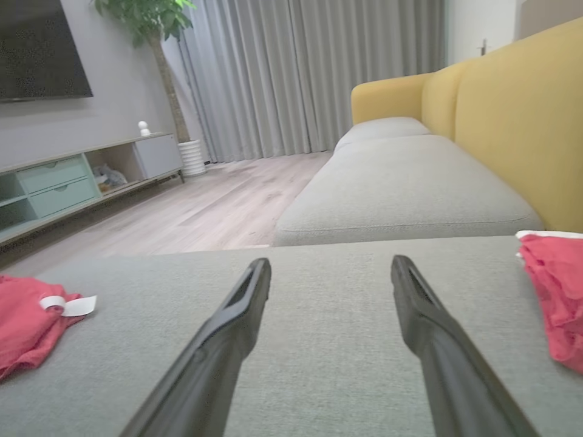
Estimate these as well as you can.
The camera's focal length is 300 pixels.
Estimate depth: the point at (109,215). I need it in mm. ~2401 mm.
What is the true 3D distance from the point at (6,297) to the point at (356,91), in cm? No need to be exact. ~277 cm.
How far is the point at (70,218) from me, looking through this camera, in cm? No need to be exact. ~254 cm.
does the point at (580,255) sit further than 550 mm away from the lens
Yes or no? No.
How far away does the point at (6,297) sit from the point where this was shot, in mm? ~365 mm.
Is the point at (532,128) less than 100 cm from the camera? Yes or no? Yes.
